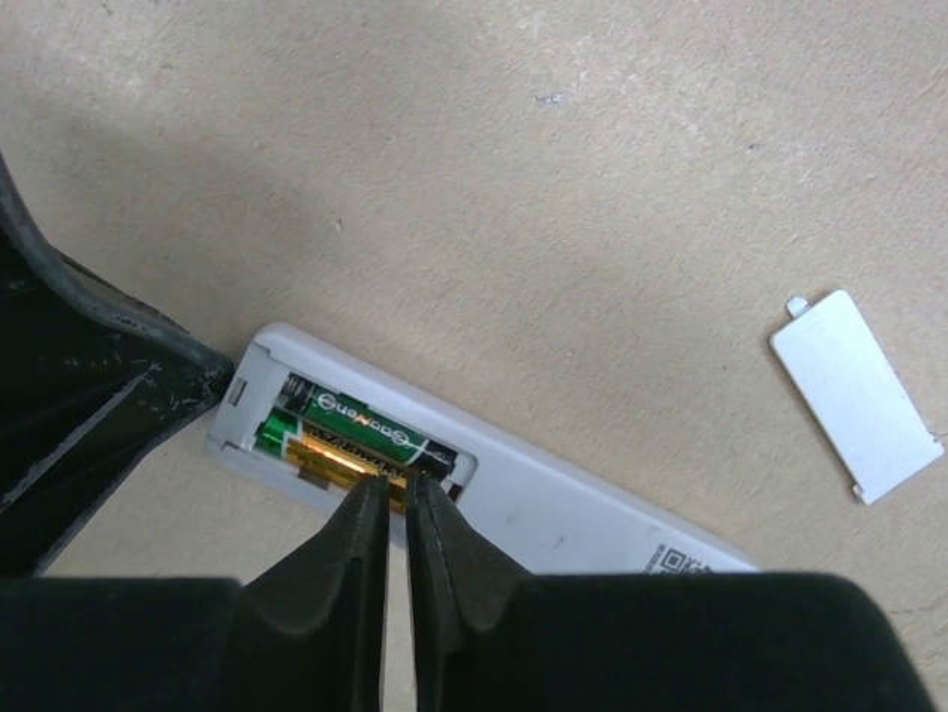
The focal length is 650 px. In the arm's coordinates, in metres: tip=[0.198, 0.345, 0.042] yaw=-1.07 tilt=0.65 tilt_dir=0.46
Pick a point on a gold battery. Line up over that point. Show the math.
Gold battery: pixel (360, 451)
Going straight down, the gripper lands at: (398, 470)
Gap right in the picture: about -0.010 m
Gap up in the picture: about 0.005 m
Picture right, in the arm's axes = (cos(yaw), sin(yaw)) = (cos(-1.07), sin(-1.07)) = (0.480, -0.877)
Picture up, in the arm's axes = (-sin(yaw), cos(yaw)) = (0.877, 0.480)
Move = gap right * picture right + gap up * picture up = -0.010 * (0.480, -0.877) + 0.005 * (0.877, 0.480) = (0.000, 0.011) m
New position = tip + move = (0.198, 0.345) + (0.000, 0.011) = (0.198, 0.356) m
Length of the move = sqrt(0.000^2 + 0.011^2) = 0.011 m
Lined up already (within 0.02 m)? 0.011 < 0.02, so yes
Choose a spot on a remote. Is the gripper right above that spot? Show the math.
Remote: pixel (599, 517)
Going straight down, the gripper lands at: (398, 470)
Gap right in the picture: about 0.050 m
Gap up in the picture: about -0.013 m
Picture right, in the arm's axes = (cos(yaw), sin(yaw)) = (cos(-1.07), sin(-1.07)) = (0.480, -0.877)
Picture up, in the arm's axes = (-sin(yaw), cos(yaw)) = (0.877, 0.480)
Move = gap right * picture right + gap up * picture up = 0.050 * (0.480, -0.877) + (-0.013) * (0.877, 0.480) = (0.013, -0.050) m
New position = tip + move = (0.198, 0.345) + (0.013, -0.050) = (0.211, 0.295) m
Length of the move = sqrt(0.013^2 + (-0.050)^2) = 0.052 m
Lined up (within 0.02 m)? 0.052 >= 0.02, so no
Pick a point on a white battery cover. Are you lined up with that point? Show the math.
White battery cover: pixel (854, 393)
Going straight down, the gripper lands at: (398, 470)
Gap right in the picture: about 0.126 m
Gap up in the picture: about 0.014 m
Picture right, in the arm's axes = (cos(yaw), sin(yaw)) = (cos(-1.07), sin(-1.07)) = (0.480, -0.877)
Picture up, in the arm's axes = (-sin(yaw), cos(yaw)) = (0.877, 0.480)
Move = gap right * picture right + gap up * picture up = 0.126 * (0.480, -0.877) + 0.014 * (0.877, 0.480) = (0.073, -0.104) m
New position = tip + move = (0.198, 0.345) + (0.073, -0.104) = (0.271, 0.241) m
Length of the move = sqrt(0.073^2 + (-0.104)^2) = 0.127 m
Lined up (within 0.02 m)? 0.127 >= 0.02, so no
